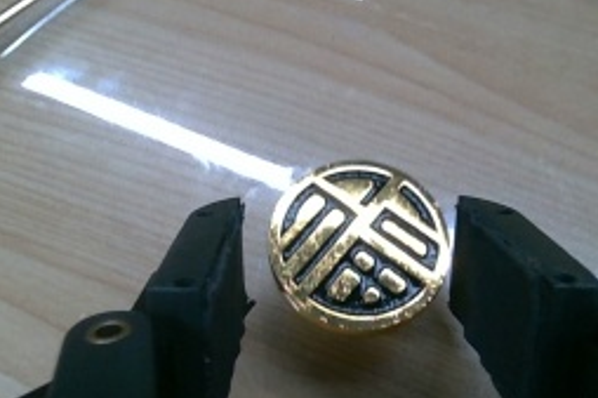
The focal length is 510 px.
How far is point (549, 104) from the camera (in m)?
0.139
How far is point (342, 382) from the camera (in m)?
0.110
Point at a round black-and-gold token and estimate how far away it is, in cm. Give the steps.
Location: (356, 243)
Endpoints: (278, 286), (436, 207)
Apparent size = √((436 - 278)² + (286 - 207)²) = 177 px
True size ≈ 3.0 cm
Depth = focal length × true size / apparent size = 510 × 3.0 / 177 = 8.6 cm
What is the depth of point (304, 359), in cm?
11.3
